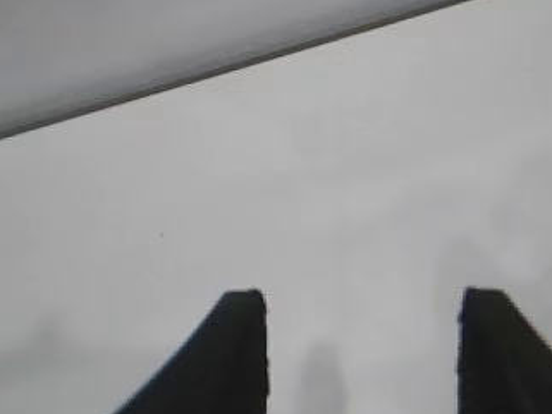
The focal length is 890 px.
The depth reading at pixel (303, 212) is 265 millimeters.
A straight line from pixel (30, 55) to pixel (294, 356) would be 112 millimeters long.
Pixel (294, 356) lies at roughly 251 millimeters from the camera.
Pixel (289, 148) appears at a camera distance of 271 millimeters.
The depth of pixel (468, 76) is 283 millimeters.
